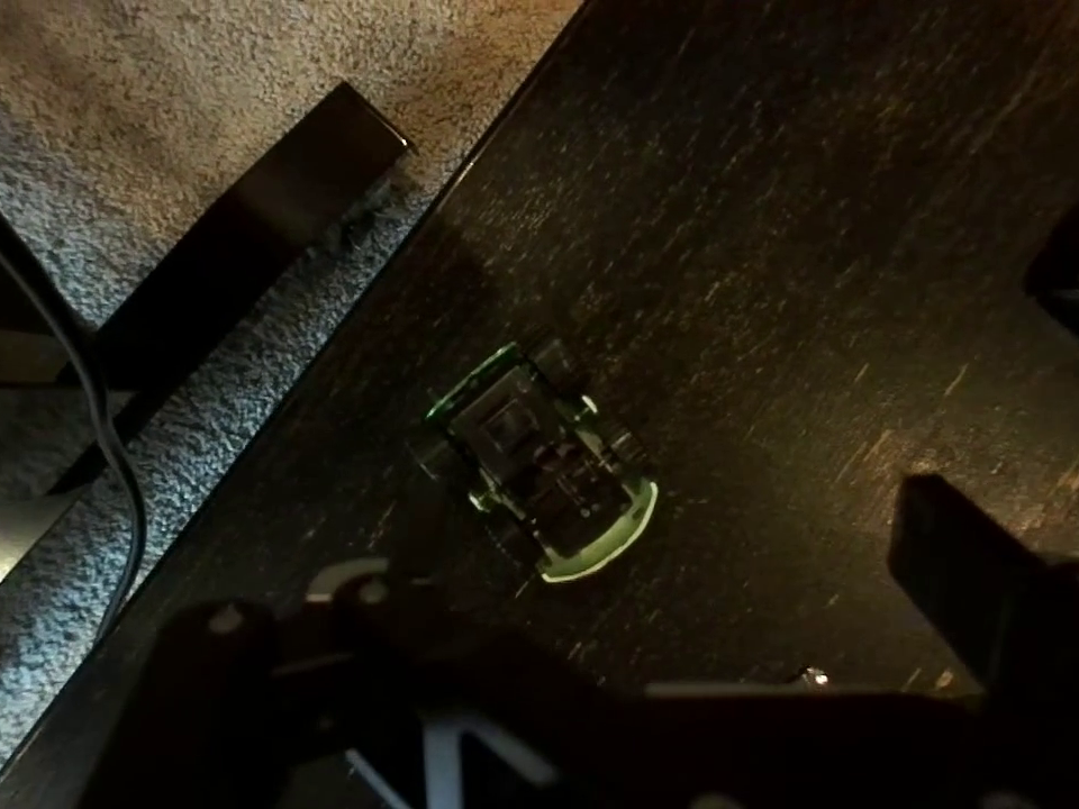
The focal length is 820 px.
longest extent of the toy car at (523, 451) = 9.0 cm
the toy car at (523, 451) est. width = 5.9 cm
